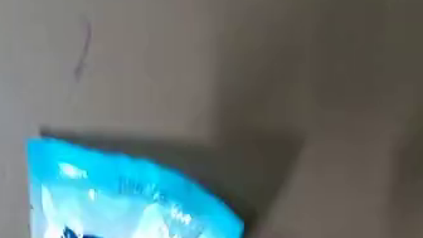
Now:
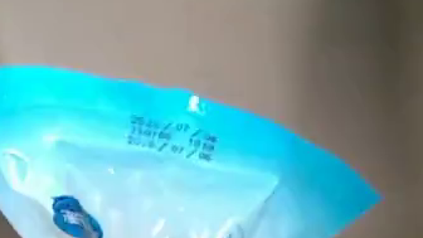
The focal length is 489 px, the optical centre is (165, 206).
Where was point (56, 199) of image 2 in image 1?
moved
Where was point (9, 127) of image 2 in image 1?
moved
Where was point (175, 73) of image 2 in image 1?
out of view
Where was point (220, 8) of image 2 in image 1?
out of view
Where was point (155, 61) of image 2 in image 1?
out of view
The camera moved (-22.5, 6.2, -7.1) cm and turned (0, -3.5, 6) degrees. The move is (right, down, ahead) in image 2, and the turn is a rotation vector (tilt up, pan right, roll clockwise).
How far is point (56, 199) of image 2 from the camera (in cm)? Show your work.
In image 1: it moved, so can't triangulate
Depth by eye ≈ 13.2 cm
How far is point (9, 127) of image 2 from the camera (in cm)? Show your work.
In image 1: it moved, so can't triangulate
Depth by eye ≈ 12.5 cm
